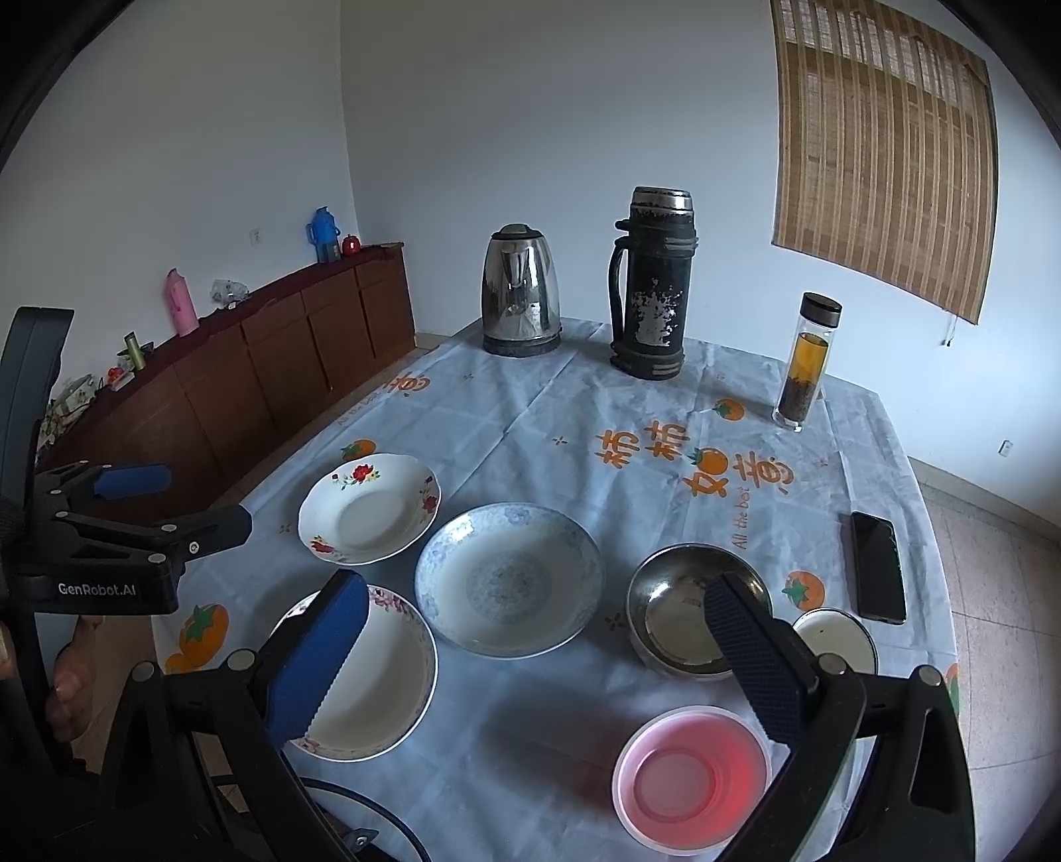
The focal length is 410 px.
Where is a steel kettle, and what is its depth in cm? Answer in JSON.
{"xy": [522, 290], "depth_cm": 71.1}
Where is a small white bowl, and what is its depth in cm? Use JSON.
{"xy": [837, 638], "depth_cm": 28.0}
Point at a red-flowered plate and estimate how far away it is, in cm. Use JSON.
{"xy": [370, 509], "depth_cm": 46.7}
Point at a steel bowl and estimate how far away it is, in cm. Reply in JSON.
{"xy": [690, 611], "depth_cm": 32.2}
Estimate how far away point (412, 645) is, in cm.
32.5
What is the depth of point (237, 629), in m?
0.329
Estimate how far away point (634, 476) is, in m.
0.503
